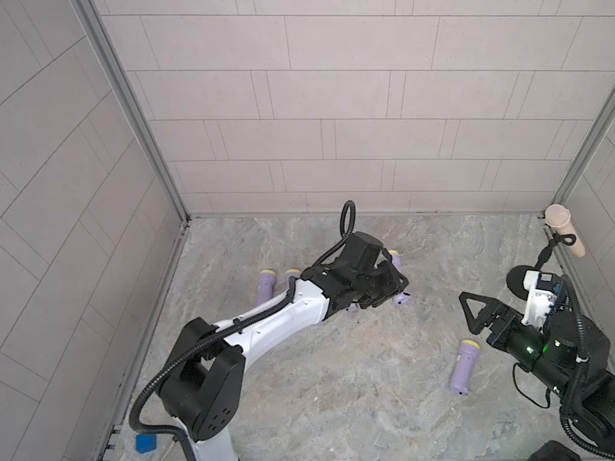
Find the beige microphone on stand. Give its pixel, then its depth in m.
(557, 216), 0.823 m
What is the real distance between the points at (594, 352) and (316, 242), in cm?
78.7
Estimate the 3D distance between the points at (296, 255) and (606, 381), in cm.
79.2
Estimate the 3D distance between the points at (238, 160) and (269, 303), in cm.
66.3
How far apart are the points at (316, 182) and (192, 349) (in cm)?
79.3
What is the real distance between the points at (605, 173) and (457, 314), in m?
0.53
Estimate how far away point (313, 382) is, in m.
0.88
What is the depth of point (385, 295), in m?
0.75
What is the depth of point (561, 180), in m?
1.14
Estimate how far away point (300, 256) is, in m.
1.11
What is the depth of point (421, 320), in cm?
97.9
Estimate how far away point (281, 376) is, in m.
0.88
